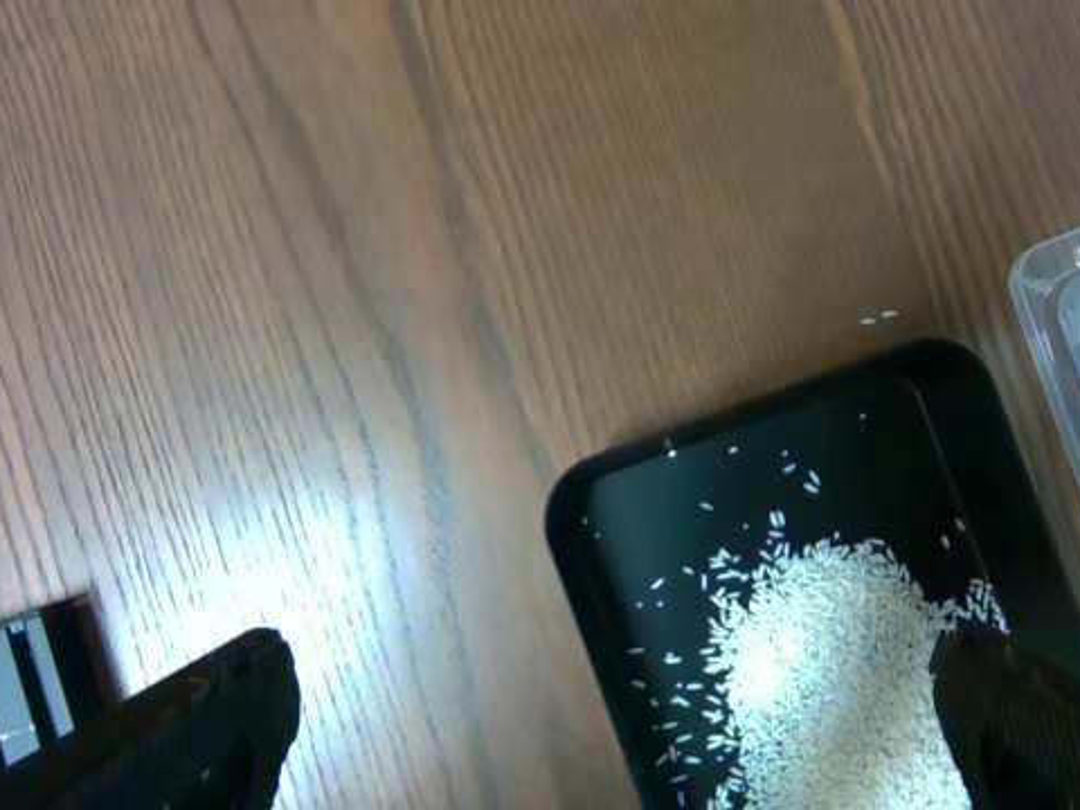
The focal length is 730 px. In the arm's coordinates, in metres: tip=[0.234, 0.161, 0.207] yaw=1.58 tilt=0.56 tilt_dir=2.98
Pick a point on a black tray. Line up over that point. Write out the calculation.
Black tray: at (898, 428)
Where the gripper would land: (552, 533)
Error right in the image ≈ 0.152 m
Error up in the image ≈ 0.047 m
Image right, in the arm's axes = (cos(yaw), sin(yaw)) = (cos(1.58), sin(1.58)) = (-0.009, 1.000)
Image up, in the arm's axes = (-sin(yaw), cos(yaw)) = (-1.000, -0.009)
Move = error right × image right + error up × image up = 0.152 × (-0.009, 1.000) + 0.047 × (-1.000, -0.009) = (-0.048, 0.152) m
New position = tip + move = (0.234, 0.161) + (-0.048, 0.152) = (0.186, 0.313) m
Length of the move = √((-0.048)² + 0.152²) = 0.159 m
Lined up to begin with (within 0.02 m)? 0.159 ≥ 0.02, so no
